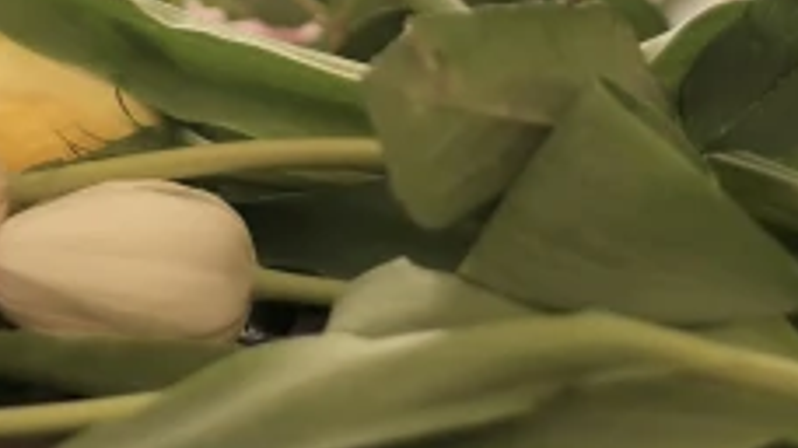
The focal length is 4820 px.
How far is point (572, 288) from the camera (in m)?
0.97
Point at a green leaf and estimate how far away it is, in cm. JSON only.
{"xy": [229, 446], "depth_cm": 95.5}
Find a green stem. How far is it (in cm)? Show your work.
Location: (194, 166)
Edge pixels: (12, 183), (376, 148)
Apparent size = √((376 − 12)² + (183 − 148)²) = 366 px
Physical size ≈ 8.0 cm
Depth = focal length × physical size ÷ apparent size = 4820 × 8.0 ÷ 366 = 105.4 cm
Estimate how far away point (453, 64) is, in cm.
96.8
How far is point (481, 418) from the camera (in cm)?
96.5
